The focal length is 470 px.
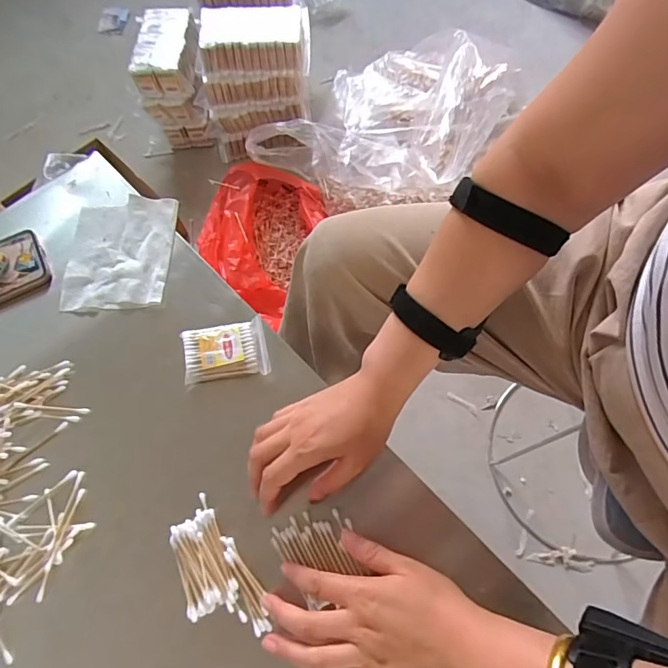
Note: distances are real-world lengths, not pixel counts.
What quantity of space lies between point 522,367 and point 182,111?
0.967 meters

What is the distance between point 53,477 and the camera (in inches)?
18.20

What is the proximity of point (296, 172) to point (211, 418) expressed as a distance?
26.42 inches

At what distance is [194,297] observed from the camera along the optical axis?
1.775 ft

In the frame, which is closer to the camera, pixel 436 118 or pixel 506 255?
pixel 506 255

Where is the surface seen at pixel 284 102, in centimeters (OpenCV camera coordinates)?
(-10.8, -50.9, 102.4)

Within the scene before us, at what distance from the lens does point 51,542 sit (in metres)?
0.434

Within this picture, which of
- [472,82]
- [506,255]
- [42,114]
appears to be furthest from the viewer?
[42,114]

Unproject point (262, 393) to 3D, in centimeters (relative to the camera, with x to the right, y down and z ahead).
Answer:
(-7.6, 6.3, 50.8)

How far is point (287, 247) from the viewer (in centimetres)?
101.8

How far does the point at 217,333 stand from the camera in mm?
503

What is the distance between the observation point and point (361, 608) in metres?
0.375

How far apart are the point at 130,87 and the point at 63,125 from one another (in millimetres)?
293

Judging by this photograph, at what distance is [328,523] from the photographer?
1.459ft

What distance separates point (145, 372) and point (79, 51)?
48.23 inches

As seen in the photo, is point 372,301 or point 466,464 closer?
point 372,301

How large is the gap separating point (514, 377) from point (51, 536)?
46.5cm

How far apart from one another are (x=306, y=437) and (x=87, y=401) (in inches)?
9.70

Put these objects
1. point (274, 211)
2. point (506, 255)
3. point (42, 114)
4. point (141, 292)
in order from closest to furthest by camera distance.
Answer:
point (506, 255) < point (141, 292) < point (274, 211) < point (42, 114)

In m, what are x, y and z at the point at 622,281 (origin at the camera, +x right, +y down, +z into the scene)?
(0.234, -0.043, 0.381)

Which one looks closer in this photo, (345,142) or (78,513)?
(78,513)

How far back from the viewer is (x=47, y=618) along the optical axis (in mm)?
416

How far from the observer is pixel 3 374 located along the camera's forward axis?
499 millimetres
